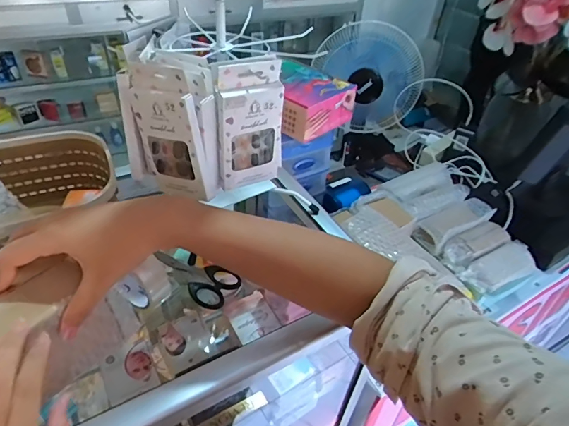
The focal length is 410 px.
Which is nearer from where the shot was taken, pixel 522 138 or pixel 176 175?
pixel 176 175

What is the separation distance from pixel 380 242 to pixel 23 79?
160.8 centimetres

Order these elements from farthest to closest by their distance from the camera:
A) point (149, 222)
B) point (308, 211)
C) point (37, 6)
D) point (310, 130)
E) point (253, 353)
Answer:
point (37, 6) > point (310, 130) > point (308, 211) > point (253, 353) > point (149, 222)

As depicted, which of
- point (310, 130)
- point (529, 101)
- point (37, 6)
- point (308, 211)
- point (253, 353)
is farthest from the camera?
point (37, 6)

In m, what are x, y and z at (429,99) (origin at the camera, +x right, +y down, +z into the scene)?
(0.958, -0.753, 2.678)

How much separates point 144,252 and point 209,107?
0.513 feet

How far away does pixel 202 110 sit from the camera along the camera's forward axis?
1.286 feet

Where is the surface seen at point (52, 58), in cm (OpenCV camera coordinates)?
(-91.3, -61.0, 159.7)

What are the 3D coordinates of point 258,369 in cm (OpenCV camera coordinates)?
(-2.7, 16.0, 41.6)

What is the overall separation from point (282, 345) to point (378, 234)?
0.912ft

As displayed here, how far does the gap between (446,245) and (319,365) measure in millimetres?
320

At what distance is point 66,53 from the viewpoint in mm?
1587

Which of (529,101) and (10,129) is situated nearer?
(529,101)

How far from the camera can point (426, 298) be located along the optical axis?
0.348m

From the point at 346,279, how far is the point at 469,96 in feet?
2.781

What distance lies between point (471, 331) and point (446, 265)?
438mm

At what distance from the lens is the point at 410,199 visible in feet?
2.606

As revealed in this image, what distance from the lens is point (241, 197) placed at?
1.830 feet

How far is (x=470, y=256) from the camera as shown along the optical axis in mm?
705

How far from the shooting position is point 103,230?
32.2 centimetres

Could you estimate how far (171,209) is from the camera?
0.337m

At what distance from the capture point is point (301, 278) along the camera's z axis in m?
0.364
